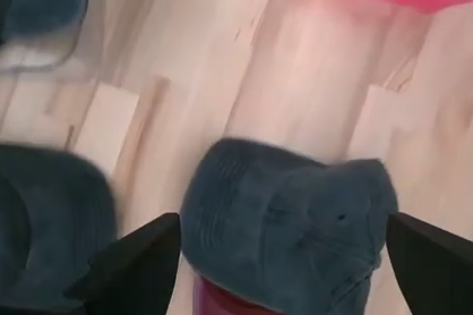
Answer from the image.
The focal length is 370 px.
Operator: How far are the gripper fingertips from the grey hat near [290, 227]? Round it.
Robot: 23 centimeters
